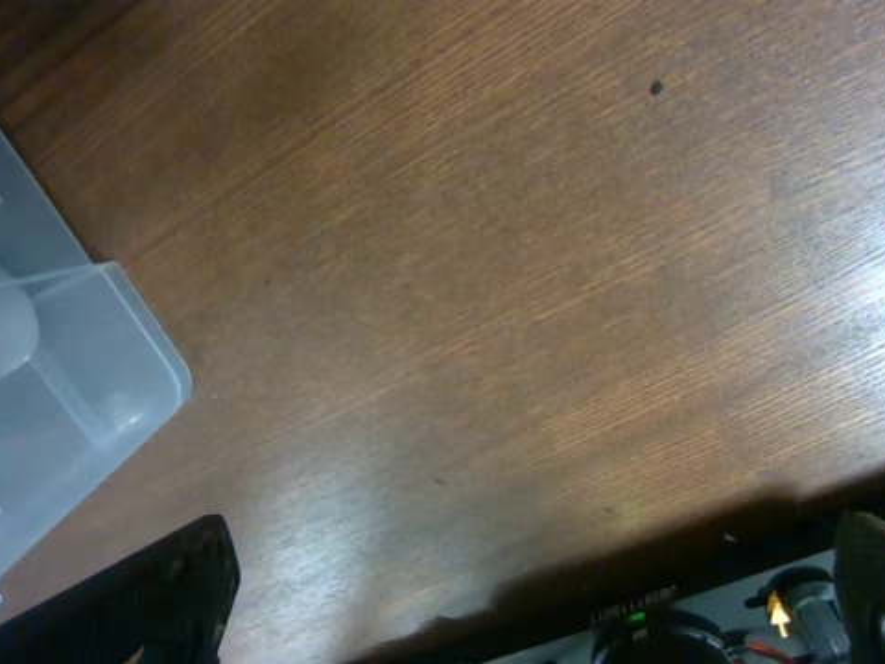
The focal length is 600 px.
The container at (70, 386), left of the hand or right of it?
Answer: left
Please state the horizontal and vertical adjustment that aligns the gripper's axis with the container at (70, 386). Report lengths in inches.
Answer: left by 9 inches, down by 3 inches
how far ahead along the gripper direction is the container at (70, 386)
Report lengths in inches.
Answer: about 7 inches
